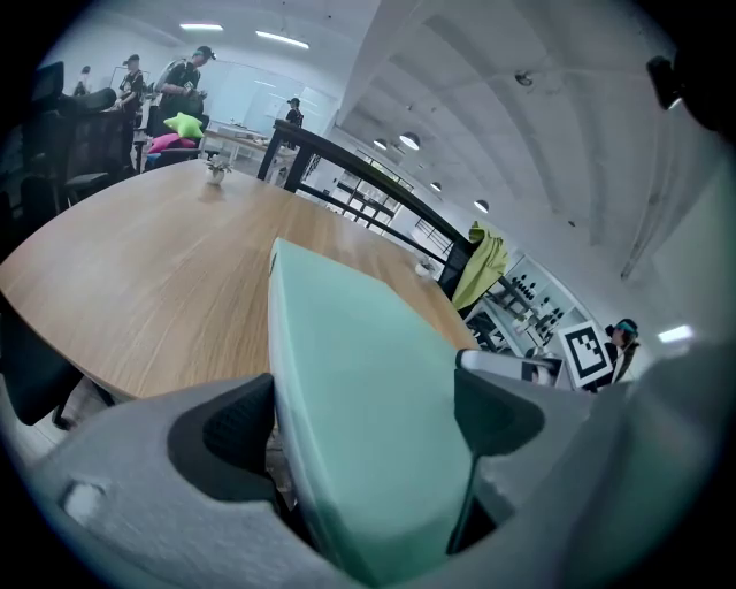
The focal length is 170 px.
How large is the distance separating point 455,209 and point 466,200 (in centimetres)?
68.6

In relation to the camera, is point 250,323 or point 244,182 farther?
point 244,182

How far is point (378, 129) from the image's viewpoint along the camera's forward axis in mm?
4914

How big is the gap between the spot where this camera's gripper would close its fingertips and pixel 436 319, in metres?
0.453

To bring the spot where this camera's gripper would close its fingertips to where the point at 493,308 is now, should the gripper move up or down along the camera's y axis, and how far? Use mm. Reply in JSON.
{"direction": "down", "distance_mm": 133}

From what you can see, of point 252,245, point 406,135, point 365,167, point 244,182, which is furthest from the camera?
point 406,135

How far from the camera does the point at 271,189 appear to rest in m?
0.577

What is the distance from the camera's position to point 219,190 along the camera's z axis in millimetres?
372

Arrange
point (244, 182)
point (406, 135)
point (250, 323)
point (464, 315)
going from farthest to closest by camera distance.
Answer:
1. point (406, 135)
2. point (464, 315)
3. point (244, 182)
4. point (250, 323)

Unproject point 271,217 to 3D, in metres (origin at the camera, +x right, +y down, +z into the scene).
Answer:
(-0.261, -0.192, 0.418)

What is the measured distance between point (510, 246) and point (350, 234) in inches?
266.27

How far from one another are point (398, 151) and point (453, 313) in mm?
7508

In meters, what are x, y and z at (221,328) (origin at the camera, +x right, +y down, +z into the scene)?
(-0.176, 0.049, 0.169)

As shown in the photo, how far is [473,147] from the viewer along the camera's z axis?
11.673 ft

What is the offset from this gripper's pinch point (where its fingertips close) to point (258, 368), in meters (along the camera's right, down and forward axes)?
(-0.131, 0.037, 0.056)

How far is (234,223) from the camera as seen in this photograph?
1.032 ft

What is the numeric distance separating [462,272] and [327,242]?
968 millimetres

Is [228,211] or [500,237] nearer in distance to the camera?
[228,211]

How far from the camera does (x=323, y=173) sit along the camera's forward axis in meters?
6.000

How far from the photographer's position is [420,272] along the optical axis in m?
0.719

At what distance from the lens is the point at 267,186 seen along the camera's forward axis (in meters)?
0.571

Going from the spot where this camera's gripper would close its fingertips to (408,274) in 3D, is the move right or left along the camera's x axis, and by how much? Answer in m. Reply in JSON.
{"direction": "right", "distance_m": 0.153}

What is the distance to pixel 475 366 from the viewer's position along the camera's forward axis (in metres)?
0.145

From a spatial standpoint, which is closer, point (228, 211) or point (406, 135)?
point (228, 211)

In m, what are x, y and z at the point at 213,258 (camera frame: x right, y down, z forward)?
(-0.254, -0.049, 0.226)

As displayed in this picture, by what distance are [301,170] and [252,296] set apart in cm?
72.7
